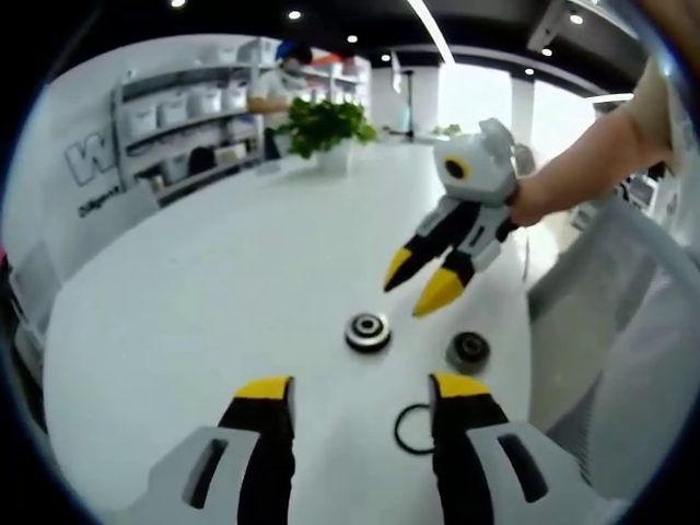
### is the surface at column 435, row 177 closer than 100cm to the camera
yes

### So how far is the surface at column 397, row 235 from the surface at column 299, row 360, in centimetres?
26.6cm

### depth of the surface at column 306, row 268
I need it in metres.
0.322m

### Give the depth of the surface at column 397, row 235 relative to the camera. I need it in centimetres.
38.9cm

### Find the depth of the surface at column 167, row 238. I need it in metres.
0.451m

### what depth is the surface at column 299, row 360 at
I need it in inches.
8.0in

